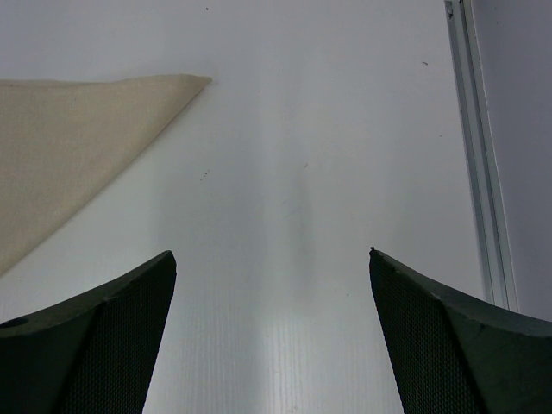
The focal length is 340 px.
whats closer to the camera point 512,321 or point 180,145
Point 512,321, by the look of it.
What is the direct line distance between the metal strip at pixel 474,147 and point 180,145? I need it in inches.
Close to 14 inches.
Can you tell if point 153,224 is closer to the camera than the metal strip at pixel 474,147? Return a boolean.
True
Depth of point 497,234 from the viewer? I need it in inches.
Roughly 16 inches.
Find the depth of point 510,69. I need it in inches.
It's roughly 16 inches from the lens.
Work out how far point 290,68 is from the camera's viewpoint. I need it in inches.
Depth: 15 inches.
